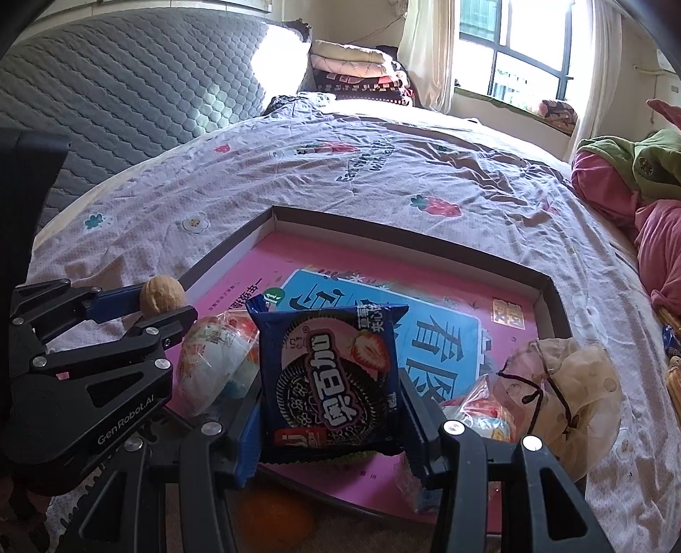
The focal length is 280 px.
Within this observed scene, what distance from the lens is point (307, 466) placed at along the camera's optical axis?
12.1 cm

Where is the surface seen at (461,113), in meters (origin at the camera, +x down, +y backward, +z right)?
(-1.565, -2.099, 1.135)

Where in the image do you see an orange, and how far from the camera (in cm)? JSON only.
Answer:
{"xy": [276, 520], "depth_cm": 8.1}

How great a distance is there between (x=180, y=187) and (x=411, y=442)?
0.479 meters

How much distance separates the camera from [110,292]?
0.123 meters

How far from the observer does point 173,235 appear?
0.279 metres

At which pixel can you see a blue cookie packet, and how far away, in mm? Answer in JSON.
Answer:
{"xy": [332, 376], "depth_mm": 93}

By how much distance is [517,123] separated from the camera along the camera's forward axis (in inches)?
77.00

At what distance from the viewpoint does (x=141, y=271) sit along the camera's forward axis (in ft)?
0.789

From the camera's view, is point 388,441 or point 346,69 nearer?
point 388,441

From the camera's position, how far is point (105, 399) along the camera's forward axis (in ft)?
0.218

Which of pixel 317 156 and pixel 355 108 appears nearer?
pixel 317 156

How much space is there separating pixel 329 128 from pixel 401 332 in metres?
0.640

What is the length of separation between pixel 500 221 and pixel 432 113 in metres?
1.195

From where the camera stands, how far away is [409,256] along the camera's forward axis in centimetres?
26.3

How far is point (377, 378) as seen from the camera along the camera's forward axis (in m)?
0.092

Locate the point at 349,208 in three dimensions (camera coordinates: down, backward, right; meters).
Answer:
(-0.089, -0.352, 0.012)

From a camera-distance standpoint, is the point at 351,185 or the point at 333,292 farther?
the point at 351,185

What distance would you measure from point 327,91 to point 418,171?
1521 mm
